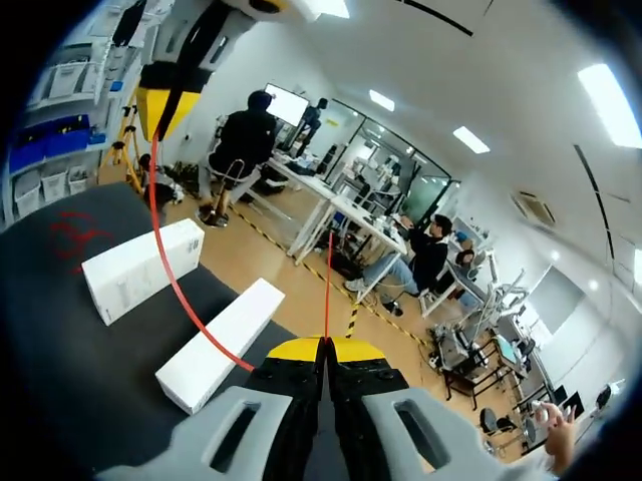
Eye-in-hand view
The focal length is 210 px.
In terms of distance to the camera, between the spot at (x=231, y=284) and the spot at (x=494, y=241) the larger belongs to the spot at (x=494, y=241).
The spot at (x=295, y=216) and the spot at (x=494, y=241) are 4.27m apart.
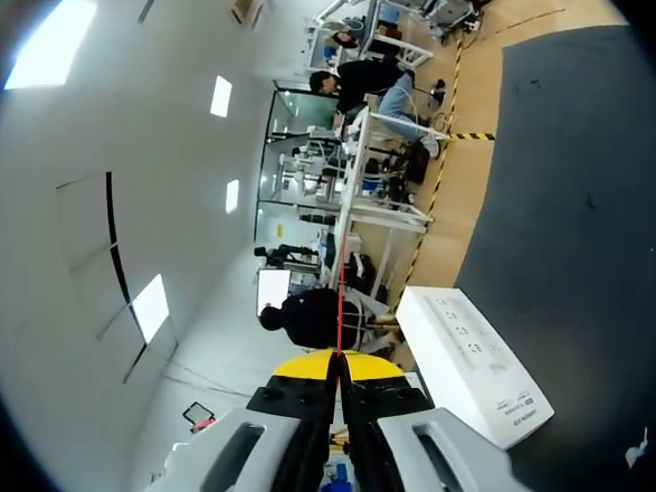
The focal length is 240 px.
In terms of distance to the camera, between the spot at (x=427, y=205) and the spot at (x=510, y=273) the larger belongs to the spot at (x=427, y=205).
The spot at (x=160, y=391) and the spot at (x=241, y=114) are 4.65m apart.
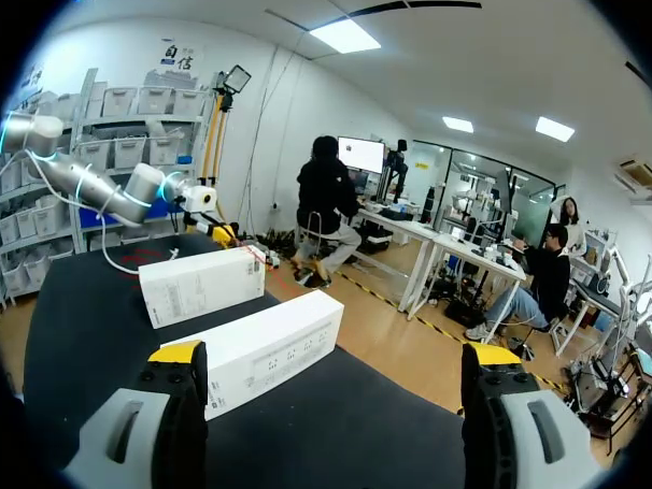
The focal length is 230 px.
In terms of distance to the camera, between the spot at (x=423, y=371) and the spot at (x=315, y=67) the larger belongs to the spot at (x=315, y=67).
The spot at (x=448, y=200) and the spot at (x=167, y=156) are 5.88m apart.
